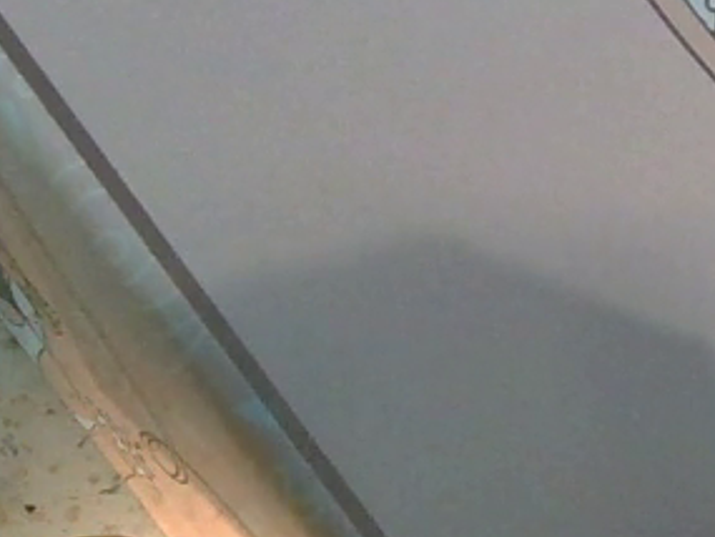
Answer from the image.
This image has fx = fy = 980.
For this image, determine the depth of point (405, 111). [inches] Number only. 3.4
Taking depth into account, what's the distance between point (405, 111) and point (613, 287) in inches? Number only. 1.0
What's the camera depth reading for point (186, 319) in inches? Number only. 3.0
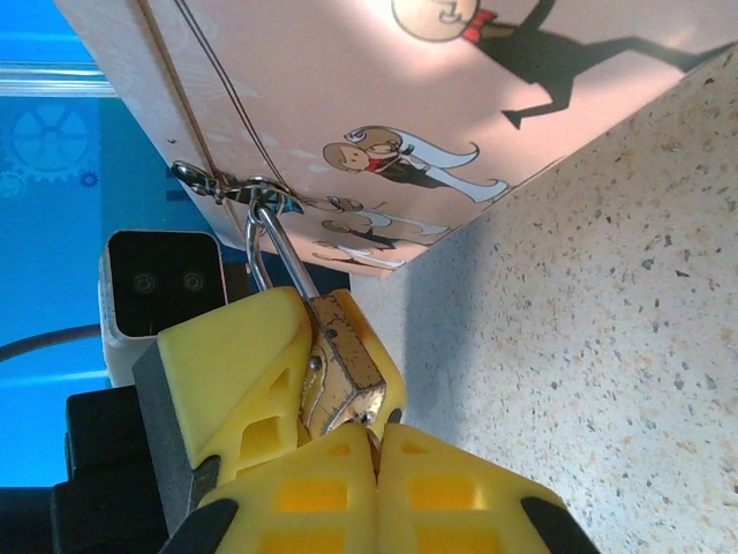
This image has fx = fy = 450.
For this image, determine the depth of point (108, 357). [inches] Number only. 6.7
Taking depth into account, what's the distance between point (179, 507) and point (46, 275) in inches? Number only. 31.5
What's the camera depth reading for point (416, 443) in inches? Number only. 3.2
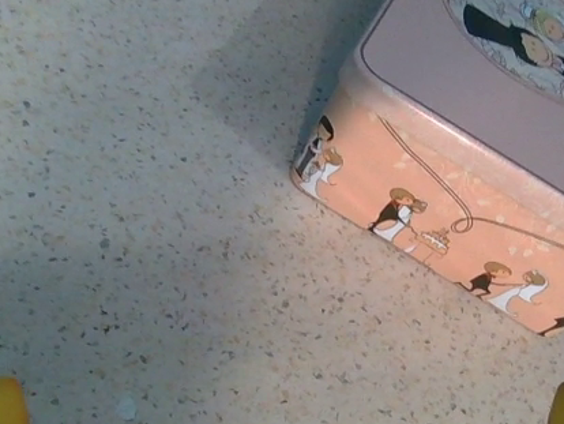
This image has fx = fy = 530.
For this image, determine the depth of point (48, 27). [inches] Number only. 11.3
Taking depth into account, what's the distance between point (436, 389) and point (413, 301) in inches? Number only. 1.7
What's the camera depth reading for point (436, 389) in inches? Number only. 9.8
